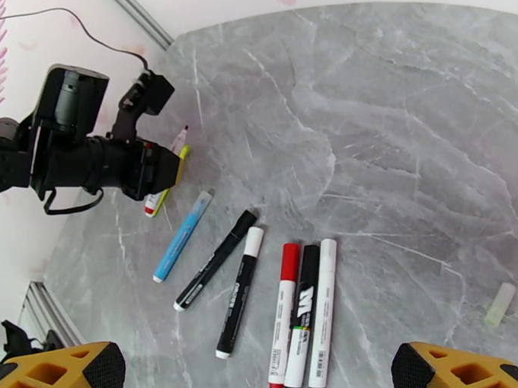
When the pale cap at (500, 304) and the black cap at (311, 256) are slid together sideways, which edge of the pale cap at (500, 304) makes contact, left or right?
left
Were the wrist camera rolled upside down about its lens axis, would the black cap at (311, 256) show up to the right or left of the pale cap at (500, 304)?
right
Would the pale cap at (500, 304) need a longer hook than the black cap at (311, 256) to pull it in to the camera?
no
If the pale cap at (500, 304) and the blue pen at (183, 236) were slid sideways until both sat on one line of sight from the camera, which would block the view of the other, the blue pen at (183, 236) or the pale cap at (500, 304)?
the pale cap
After mirroring the image top-to-bottom, which would appear higher, the pale cap at (500, 304) or the blue pen at (183, 236)?
the pale cap
